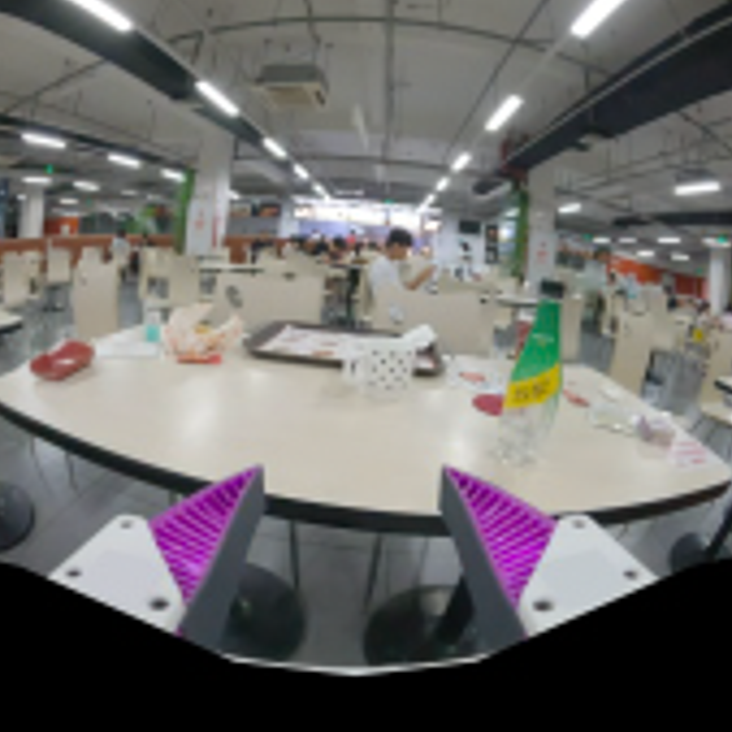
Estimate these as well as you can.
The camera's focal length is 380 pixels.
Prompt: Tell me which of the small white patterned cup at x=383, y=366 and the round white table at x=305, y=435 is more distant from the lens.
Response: small white patterned cup

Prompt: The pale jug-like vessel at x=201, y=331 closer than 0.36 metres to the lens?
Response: no

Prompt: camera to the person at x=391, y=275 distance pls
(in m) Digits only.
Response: 2.93

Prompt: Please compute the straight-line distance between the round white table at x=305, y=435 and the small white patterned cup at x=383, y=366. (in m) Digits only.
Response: 0.17

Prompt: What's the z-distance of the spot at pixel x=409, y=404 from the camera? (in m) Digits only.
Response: 0.56

